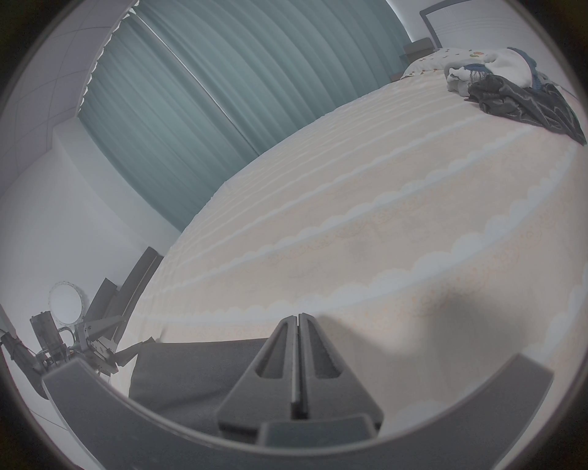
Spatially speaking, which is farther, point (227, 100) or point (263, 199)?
point (227, 100)

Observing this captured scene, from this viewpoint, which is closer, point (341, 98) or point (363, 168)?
point (363, 168)

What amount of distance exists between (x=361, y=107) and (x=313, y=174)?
500 millimetres

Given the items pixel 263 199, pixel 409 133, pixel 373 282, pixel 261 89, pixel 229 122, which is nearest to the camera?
pixel 373 282

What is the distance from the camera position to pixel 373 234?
0.117 m

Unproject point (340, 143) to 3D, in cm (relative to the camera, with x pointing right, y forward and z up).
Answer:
(9.8, 29.7, 19.2)

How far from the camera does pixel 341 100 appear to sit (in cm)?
100.2

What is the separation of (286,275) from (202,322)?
130mm

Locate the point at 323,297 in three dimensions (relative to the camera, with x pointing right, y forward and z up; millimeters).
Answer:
(21, 108, -44)

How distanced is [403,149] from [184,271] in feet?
1.562

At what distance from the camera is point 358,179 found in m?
0.177

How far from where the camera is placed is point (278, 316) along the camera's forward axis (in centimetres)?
11.7

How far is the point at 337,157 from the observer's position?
0.845 feet

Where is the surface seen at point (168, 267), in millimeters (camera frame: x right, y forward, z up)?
(-437, 463, -113)

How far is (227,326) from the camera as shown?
0.458 ft

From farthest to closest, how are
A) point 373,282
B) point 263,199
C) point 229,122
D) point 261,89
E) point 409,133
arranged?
point 229,122
point 261,89
point 263,199
point 409,133
point 373,282

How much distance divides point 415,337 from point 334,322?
4.8 centimetres

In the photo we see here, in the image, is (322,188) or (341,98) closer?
(322,188)

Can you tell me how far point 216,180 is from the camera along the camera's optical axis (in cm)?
152.1

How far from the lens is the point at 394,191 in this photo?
131mm

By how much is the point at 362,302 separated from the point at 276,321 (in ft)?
0.218

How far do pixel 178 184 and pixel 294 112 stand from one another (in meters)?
1.448

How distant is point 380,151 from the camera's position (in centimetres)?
19.1
